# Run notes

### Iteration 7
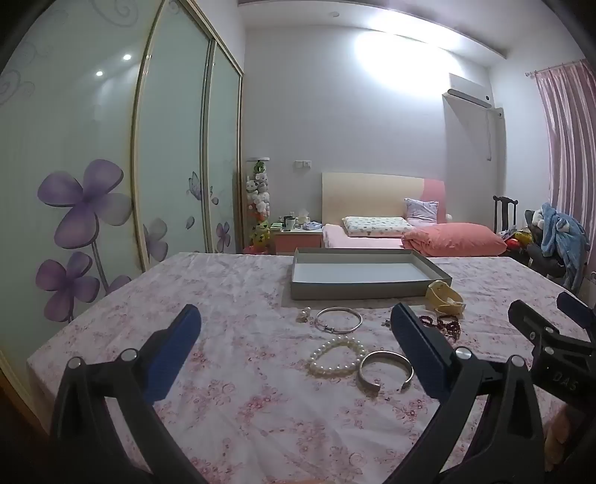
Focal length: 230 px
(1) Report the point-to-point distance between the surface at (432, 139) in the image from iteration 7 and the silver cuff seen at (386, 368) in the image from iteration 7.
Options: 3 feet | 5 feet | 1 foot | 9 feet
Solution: 9 feet
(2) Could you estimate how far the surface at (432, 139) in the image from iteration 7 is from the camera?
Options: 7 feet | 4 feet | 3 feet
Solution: 7 feet

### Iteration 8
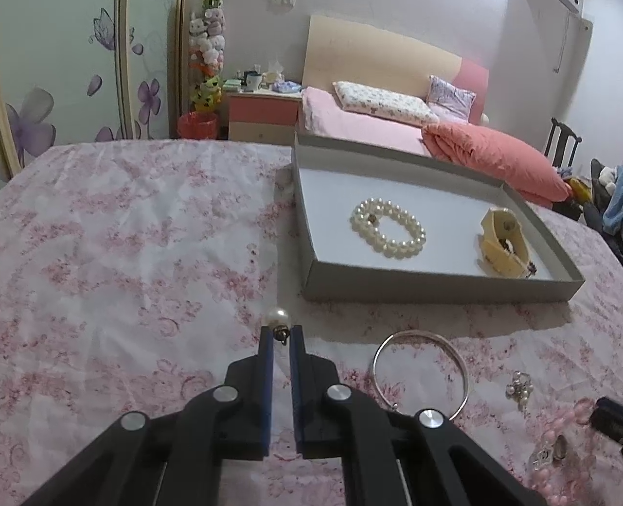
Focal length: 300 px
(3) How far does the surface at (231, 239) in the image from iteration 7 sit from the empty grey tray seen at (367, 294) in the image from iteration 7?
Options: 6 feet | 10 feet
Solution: 6 feet

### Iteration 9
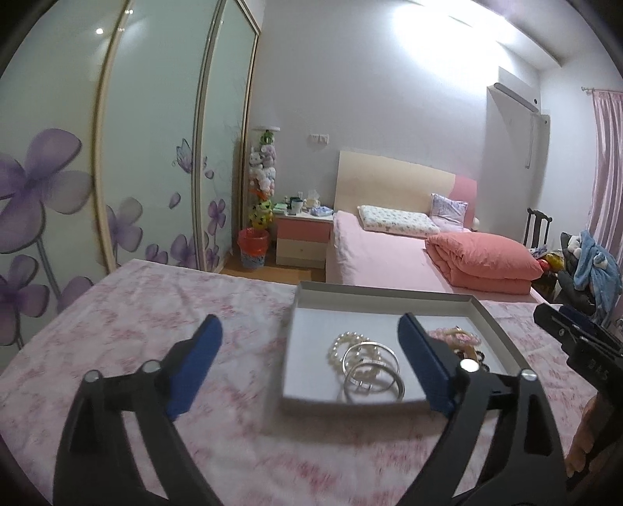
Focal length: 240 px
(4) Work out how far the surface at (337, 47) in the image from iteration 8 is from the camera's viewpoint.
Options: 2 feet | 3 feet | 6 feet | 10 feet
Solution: 6 feet
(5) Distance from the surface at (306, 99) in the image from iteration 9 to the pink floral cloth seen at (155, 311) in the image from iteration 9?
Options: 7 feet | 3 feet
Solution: 7 feet
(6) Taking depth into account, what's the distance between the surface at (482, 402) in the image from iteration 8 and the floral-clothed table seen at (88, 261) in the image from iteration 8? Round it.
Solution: 1 foot
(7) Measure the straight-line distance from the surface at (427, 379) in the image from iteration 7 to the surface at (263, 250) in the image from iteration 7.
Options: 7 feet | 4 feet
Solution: 7 feet
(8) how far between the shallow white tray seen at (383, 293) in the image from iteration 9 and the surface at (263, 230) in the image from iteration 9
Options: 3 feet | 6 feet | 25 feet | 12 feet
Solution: 6 feet
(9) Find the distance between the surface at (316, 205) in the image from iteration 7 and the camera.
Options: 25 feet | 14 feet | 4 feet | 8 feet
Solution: 8 feet
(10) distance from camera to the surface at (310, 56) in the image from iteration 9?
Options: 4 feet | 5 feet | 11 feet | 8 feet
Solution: 5 feet
